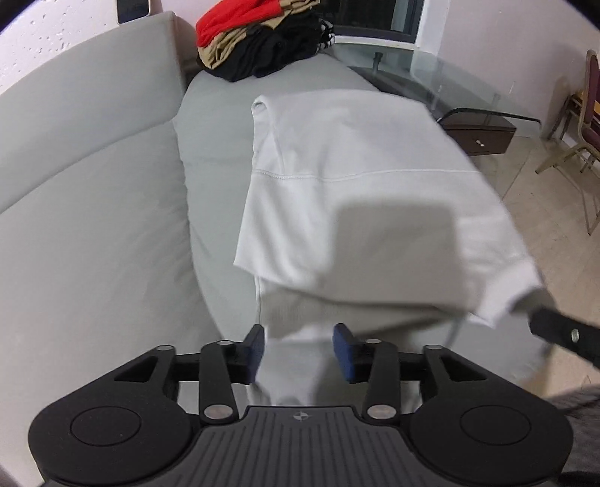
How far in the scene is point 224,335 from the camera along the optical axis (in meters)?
0.211

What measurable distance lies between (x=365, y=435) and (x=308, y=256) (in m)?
0.149

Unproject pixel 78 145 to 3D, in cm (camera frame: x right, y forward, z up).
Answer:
(-43.5, 36.7, 22.7)

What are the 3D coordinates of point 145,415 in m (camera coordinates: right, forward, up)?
(-0.039, 0.052, -0.037)

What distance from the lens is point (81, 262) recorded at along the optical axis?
0.791ft

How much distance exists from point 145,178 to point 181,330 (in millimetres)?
246

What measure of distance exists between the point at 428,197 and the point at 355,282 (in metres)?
0.091

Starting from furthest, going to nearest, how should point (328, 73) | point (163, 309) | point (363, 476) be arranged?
point (328, 73) → point (163, 309) → point (363, 476)

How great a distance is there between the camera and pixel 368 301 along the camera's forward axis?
0.565 feet

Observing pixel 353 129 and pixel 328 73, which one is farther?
pixel 328 73

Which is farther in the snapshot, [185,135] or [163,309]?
[185,135]

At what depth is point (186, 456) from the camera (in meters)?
0.043

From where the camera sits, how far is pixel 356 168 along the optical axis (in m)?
0.217

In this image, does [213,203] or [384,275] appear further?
[213,203]

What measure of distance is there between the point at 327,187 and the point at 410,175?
7.0 cm

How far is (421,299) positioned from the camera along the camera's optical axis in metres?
0.162

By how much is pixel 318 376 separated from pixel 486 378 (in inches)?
4.92

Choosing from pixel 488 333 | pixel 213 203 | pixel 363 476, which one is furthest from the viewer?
pixel 213 203

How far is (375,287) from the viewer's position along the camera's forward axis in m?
0.175

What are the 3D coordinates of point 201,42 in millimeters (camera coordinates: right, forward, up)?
(-170, 327, 367)

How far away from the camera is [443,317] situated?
0.160 metres

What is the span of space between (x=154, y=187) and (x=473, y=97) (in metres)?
0.633

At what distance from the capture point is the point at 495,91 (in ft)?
1.734
